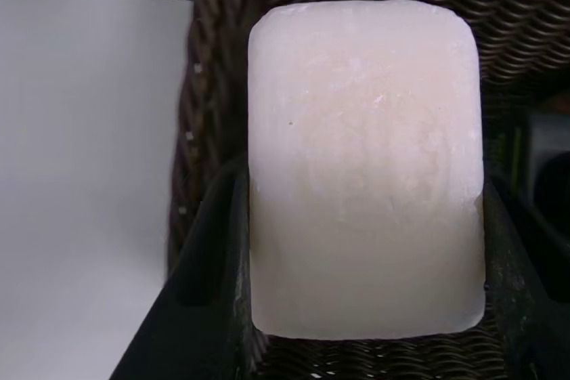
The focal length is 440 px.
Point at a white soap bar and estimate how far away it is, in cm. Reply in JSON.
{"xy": [367, 158], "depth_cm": 11.2}
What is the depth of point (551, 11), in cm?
19.6
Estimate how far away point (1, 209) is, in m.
0.229
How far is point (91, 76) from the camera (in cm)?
24.3
